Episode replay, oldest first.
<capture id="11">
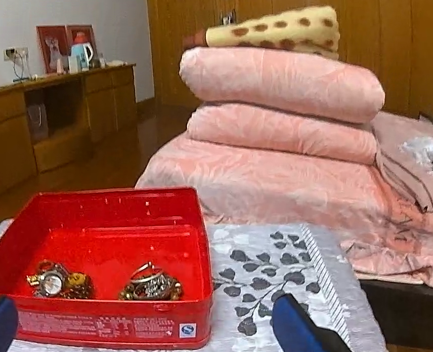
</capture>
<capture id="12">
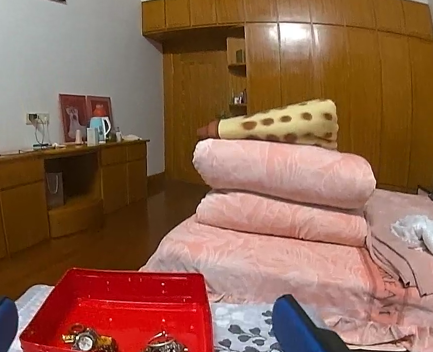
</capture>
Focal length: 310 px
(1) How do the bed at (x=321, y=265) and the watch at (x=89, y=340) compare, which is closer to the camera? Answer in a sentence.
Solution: Of the bed at (x=321, y=265) and the watch at (x=89, y=340), the one in front from the camera's view is the watch.
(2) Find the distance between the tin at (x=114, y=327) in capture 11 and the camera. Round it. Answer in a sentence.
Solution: Seen from the camera, the tin at (x=114, y=327) in capture 11 lies at a depth of 24 cm.
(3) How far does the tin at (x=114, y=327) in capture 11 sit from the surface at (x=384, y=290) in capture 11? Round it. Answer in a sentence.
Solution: Between the surface at (x=384, y=290) in capture 11 and the tin at (x=114, y=327) in capture 11, the distance is 75 cm.
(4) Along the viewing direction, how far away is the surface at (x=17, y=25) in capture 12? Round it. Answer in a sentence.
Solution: Along the camera's viewing axis, the surface at (x=17, y=25) in capture 12 is 188 cm out.
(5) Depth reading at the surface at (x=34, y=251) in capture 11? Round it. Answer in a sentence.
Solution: Seen from the camera, the surface at (x=34, y=251) in capture 11 lies at a depth of 38 cm.
